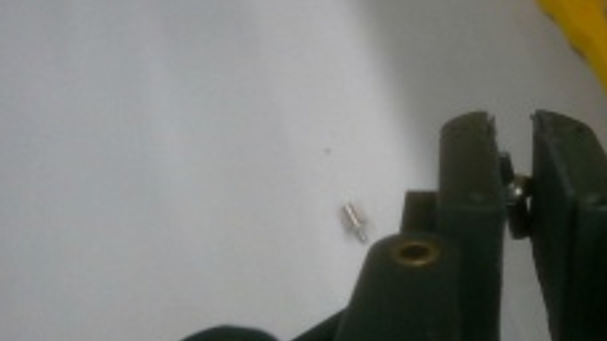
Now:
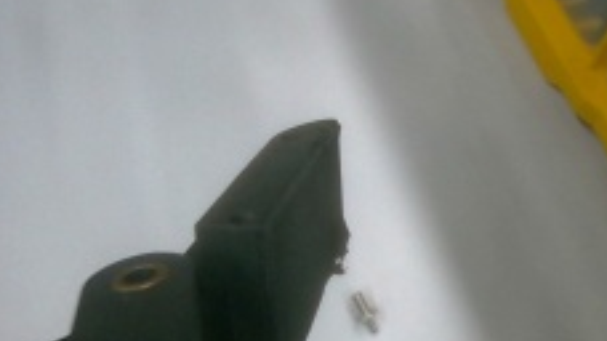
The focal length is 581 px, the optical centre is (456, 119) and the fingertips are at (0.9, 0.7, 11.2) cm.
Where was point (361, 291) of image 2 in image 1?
[352, 203]
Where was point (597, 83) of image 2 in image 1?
[588, 11]
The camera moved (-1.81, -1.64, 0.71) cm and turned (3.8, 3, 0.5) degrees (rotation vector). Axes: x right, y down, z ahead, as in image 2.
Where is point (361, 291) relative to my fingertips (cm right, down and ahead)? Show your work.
Same point in image 1: (352, 203)
Lens distortion: small
With the camera's turn undone = (352, 203) rotated by (-3.8, -3, -0.5) degrees = (320, 245)
Parallax in y = 245 - 291 = -46 px
Pixels from centre = 245 - 119 = 126 px
Depth = (focal length * move down - pixels from centre * move ahead) / parallax = (581 * (-1.64) - 126 * 0.71) / (-46) = (-952.84 - 89.46) / (-46) = -1042.3 / (-46) = 22.7 cm
Right of the camera = (x - centre x) * depth / focal length = (361 - 456) * 22.7 / 581 = -3.7 cm
Down from the camera = (y - centre y) * depth / focal length = (291 - 119) * 22.7 / 581 = 6.7 cm
From the fingertips = (right, down, depth) - fingertips = (-3.7, 6.7, 22.7) - (0.9, 0.7, 11.2) = (-4.6, 6.0, 11.5) cm
Would the fingertips close on that exact spot? no
